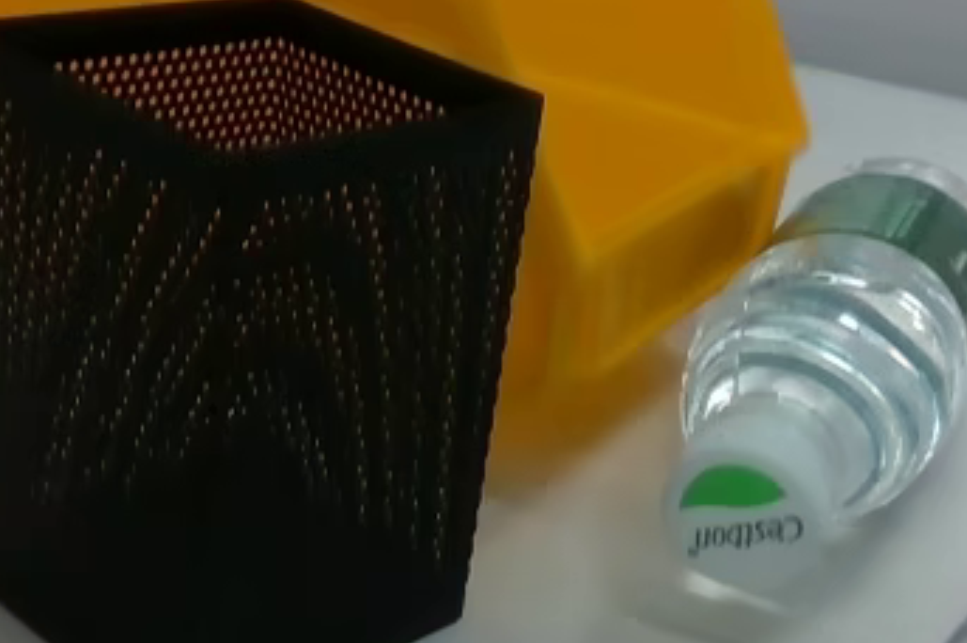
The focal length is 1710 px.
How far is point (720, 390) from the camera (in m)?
0.357
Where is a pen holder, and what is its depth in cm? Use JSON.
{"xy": [246, 207], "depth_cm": 25.1}
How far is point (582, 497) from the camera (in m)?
0.393
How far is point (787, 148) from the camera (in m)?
0.448
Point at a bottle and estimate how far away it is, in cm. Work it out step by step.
Location: (830, 365)
Opposite edges: (731, 288), (926, 464)
Apparent span = √((926 - 731)² + (464 - 288)²) = 263 px
True span ≈ 5.7 cm
Depth = focal length · true span / apparent span = 1710 · 5.7 / 263 = 37.1 cm
